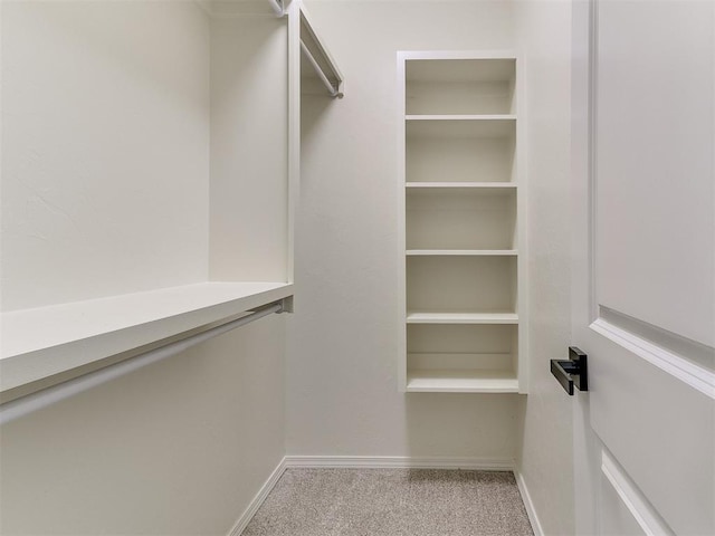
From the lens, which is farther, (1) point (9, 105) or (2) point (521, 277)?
(2) point (521, 277)

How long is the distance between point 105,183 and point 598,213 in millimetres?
1024

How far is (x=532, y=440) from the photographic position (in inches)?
61.9

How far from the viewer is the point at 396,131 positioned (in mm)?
1900

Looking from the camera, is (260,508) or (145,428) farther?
(260,508)

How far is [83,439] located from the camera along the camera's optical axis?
828mm

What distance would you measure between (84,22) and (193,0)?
1.54 feet

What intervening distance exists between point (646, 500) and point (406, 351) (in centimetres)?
134

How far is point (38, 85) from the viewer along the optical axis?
75 centimetres

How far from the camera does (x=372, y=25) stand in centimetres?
195

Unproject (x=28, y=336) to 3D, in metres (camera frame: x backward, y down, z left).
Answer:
(-0.54, 0.10, 0.46)

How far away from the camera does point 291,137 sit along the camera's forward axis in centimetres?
125

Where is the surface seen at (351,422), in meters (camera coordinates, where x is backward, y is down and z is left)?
(-2.00, 0.80, 0.03)

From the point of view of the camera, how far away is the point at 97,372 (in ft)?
2.00

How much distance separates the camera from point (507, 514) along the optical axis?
160 centimetres

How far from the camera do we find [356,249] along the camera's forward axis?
1.98 metres

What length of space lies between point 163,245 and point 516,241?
1.42 m

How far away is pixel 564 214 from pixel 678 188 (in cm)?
82

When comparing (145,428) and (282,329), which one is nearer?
(145,428)

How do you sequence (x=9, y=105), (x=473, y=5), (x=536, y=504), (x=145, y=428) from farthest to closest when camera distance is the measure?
1. (x=473, y=5)
2. (x=536, y=504)
3. (x=145, y=428)
4. (x=9, y=105)

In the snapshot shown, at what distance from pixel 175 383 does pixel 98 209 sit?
1.75 ft

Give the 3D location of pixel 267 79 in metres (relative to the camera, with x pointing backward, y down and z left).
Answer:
(-1.26, -0.62, 0.29)

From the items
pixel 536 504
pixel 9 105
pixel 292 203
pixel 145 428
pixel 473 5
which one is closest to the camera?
pixel 9 105
